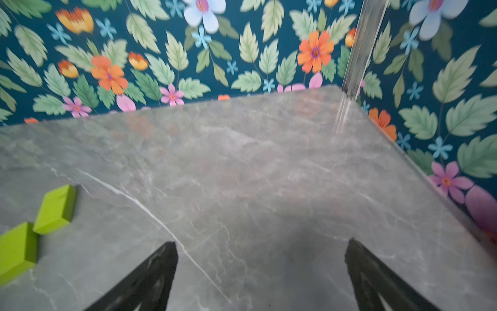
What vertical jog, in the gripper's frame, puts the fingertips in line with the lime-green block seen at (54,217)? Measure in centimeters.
down 8.7 centimeters

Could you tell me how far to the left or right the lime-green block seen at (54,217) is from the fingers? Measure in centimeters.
left 26.5 centimeters

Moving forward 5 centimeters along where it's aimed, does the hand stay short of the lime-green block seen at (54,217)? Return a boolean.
true

